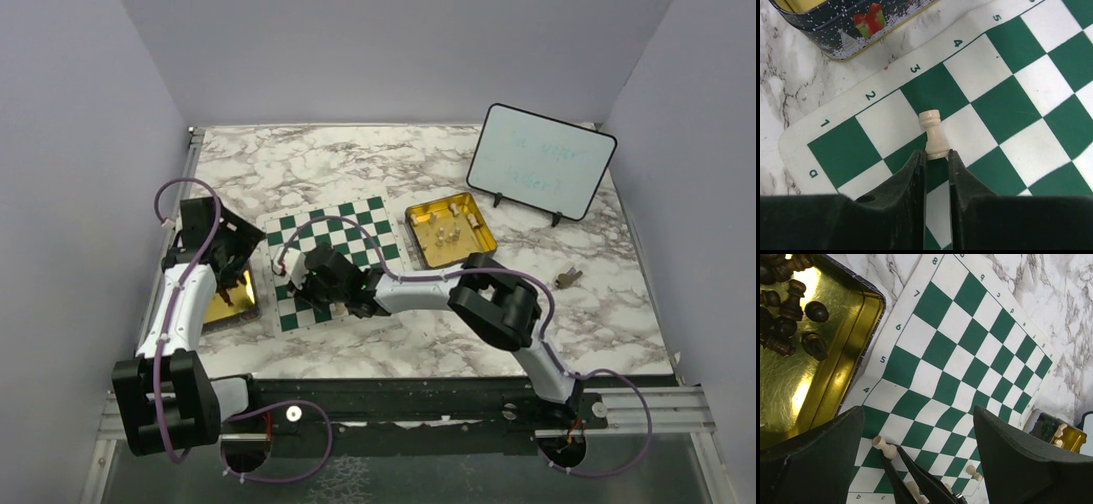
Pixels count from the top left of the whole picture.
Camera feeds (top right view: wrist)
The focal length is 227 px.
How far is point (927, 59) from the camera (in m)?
0.17
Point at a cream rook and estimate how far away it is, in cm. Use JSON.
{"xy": [932, 130], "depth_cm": 15.0}
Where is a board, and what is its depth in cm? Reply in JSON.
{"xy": [1047, 104], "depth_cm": 16.8}
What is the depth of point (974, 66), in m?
0.17
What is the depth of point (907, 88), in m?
0.16
